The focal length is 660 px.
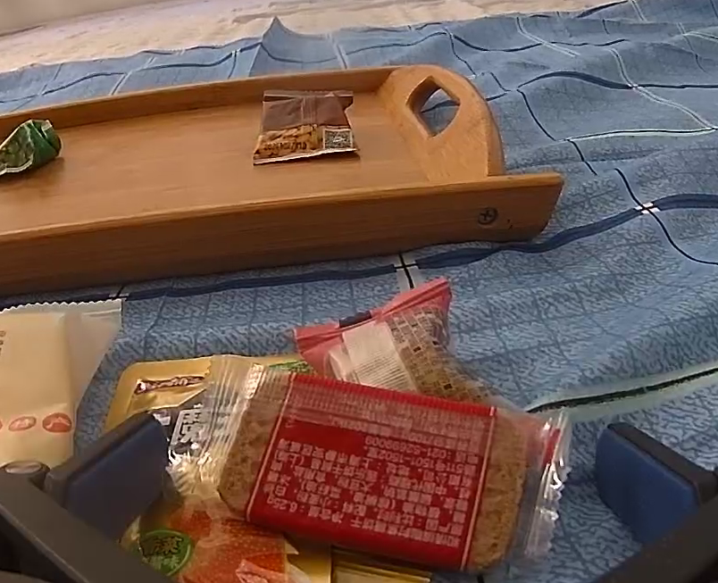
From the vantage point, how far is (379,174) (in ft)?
1.005

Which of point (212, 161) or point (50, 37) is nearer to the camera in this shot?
point (212, 161)

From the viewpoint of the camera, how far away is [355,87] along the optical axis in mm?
452

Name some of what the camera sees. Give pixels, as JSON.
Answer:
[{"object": "crinkly clear-wrapped cracker", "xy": [388, 482]}]

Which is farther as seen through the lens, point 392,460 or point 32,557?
point 392,460

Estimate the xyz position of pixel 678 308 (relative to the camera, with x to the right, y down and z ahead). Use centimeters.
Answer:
(9.7, 0.6, 18.8)

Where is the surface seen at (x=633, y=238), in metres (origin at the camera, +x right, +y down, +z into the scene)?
(0.105, -0.020, 0.240)

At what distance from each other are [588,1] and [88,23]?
1040 mm

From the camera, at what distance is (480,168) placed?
0.260 m

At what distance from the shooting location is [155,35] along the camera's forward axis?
37.98 inches

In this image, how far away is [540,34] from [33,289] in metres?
0.581

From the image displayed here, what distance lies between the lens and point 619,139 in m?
0.335

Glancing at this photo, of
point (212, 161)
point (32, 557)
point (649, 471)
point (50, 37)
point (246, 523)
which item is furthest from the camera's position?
point (50, 37)

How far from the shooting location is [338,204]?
0.781 ft

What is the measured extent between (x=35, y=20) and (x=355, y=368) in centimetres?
176.3

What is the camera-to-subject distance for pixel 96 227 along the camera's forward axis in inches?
9.12

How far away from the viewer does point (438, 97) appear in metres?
0.421

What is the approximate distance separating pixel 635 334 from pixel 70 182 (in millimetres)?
289
